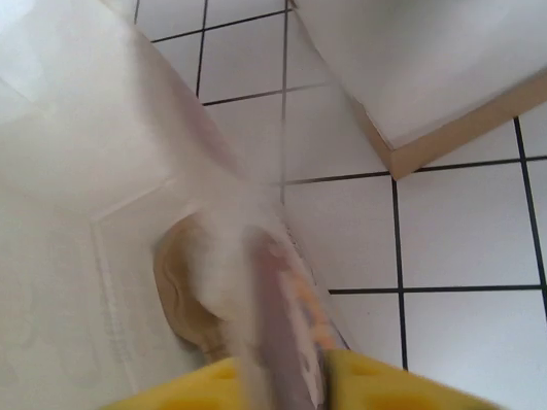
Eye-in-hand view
Q: Where along the depth axis is the wood-edged tray seen at x=441, y=64, counting from the camera? (Unit: cm) Return JSON.
A: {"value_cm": 32}
Q: Of the spot at x=383, y=306 and the spot at x=353, y=4, is the latter farther from the camera? Return JSON.
A: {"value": true}
Q: Compared with the spot at x=386, y=8, is the spot at x=432, y=378 closer to the camera? Return JSON.
A: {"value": true}
Q: I want to know how far the spot at x=501, y=193 is from the camera. (Unit: cm) Return JSON.
A: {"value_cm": 31}
Q: How far does the camera sit from the spot at x=499, y=47? (Unit: cm) Return JSON.
A: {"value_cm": 30}
Q: is the spot at x=160, y=44 closer than 99 cm to the camera
Return JSON.
A: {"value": true}
